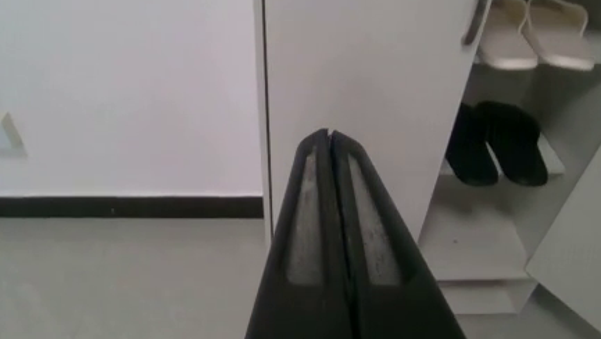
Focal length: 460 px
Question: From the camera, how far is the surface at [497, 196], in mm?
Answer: 934mm.

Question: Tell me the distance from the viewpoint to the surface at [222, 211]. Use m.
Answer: 1.020m.

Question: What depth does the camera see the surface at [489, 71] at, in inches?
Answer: 31.4in.

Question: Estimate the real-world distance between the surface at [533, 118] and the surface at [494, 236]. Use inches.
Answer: 9.5in.

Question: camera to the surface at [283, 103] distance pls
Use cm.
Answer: 51.3cm.

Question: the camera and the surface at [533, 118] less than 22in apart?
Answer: No.

